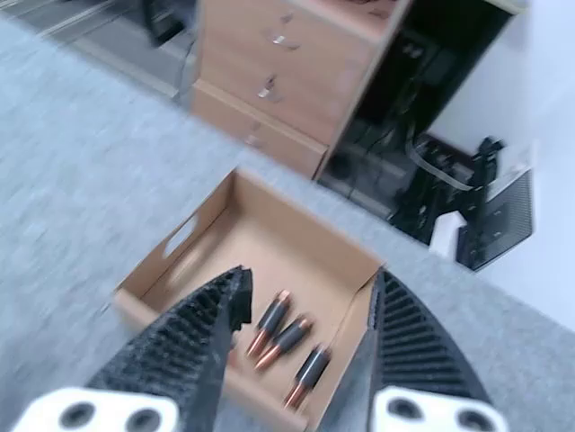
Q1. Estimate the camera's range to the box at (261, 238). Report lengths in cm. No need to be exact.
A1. 46 centimetres

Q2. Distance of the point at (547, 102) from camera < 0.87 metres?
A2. No

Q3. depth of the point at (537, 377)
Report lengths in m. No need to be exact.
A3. 0.44 metres

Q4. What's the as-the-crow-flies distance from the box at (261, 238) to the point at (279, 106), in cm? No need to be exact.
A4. 77 centimetres

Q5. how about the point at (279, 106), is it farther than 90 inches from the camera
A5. No

